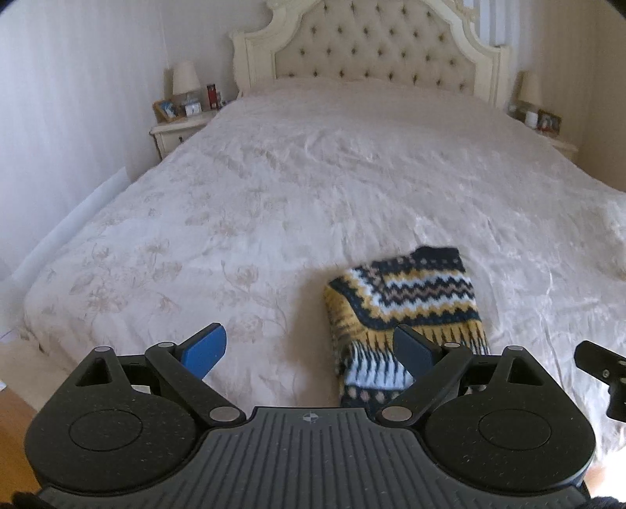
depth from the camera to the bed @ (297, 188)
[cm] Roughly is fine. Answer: 63 centimetres
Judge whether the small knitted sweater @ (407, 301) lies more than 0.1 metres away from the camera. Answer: yes
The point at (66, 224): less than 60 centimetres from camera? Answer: no
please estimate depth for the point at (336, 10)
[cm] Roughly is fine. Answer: 120 centimetres
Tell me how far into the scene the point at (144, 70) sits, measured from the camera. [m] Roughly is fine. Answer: 1.37 metres
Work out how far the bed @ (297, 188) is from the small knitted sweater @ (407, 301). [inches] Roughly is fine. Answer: 15 inches
